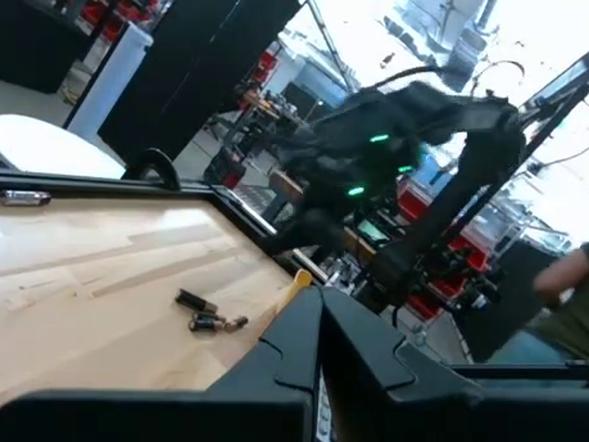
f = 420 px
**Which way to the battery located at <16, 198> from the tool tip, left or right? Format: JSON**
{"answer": "left"}

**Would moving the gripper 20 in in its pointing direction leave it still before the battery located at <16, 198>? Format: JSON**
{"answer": false}

